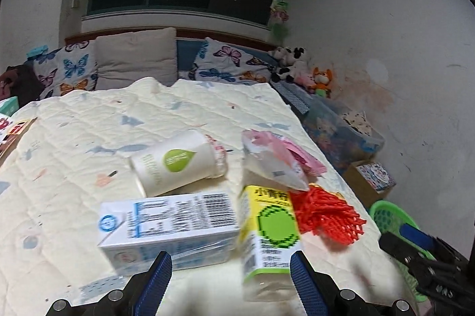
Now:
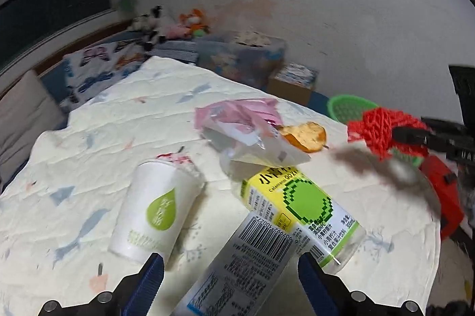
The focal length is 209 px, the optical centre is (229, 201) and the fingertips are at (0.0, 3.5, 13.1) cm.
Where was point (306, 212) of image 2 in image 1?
[269, 230]
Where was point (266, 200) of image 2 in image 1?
[248, 204]
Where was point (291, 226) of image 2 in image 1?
[249, 230]
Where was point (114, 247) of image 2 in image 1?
[133, 156]
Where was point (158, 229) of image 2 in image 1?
[167, 167]
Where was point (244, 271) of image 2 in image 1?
[185, 213]
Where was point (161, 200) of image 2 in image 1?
[182, 152]
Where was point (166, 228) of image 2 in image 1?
[172, 170]
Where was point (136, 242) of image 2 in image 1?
[146, 162]
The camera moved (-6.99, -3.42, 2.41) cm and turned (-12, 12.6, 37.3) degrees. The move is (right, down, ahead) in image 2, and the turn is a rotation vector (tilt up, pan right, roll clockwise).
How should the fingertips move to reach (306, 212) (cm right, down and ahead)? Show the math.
In image 1: (269, 230)
Lens distortion: small
With the camera's turn undone = (269, 230) rotated by (12, -12.6, -37.3) degrees = (221, 173)
Disparity in x = 221 - 306 = -85 px
Pixels from centre = 221 - 229 = -8 px
Depth = (focal length * move right - pixels from centre * move ahead) / disparity = (209 * (-6.99) - (-8) * 2.41) / (-85) = (-1460.91 - (-19.28)) / (-85) = -1441.63 / (-85) = 17.0 cm
Right of the camera ≈ 6.6 cm
Down from the camera ≈ 0.9 cm
From the fingertips = (right, down, depth) - fingertips = (6.6, 0.9, 17.0) - (0.0, 3.5, 13.1) = (6.6, -2.6, 3.9) cm
Between the fingers? no
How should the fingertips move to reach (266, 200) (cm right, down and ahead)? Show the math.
In image 1: (248, 204)
Lens distortion: small
With the camera's turn undone = (248, 204) rotated by (12, -12.6, -37.3) degrees = (189, 165)
Disparity in x = 189 - 266 = -77 px
Pixels from centre = 189 - 229 = -40 px
Depth = (focal length * move right - pixels from centre * move ahead) / disparity = (209 * (-6.99) - (-40) * 2.41) / (-77) = (-1460.91 - (-96.4)) / (-77) = -1364.51 / (-77) = 17.7 cm
Right of the camera = (x - centre x) * depth / focal length = (266 - 229) * 17.7 / 209 = 3.1 cm
Down from the camera = (y - centre y) * depth / focal length = (200 - 201) * 17.7 / 209 = -0.1 cm
From the fingertips = (right, down, depth) - fingertips = (3.1, -0.1, 17.7) - (0.0, 3.5, 13.1) = (3.1, -3.6, 4.6) cm
Between the fingers? no
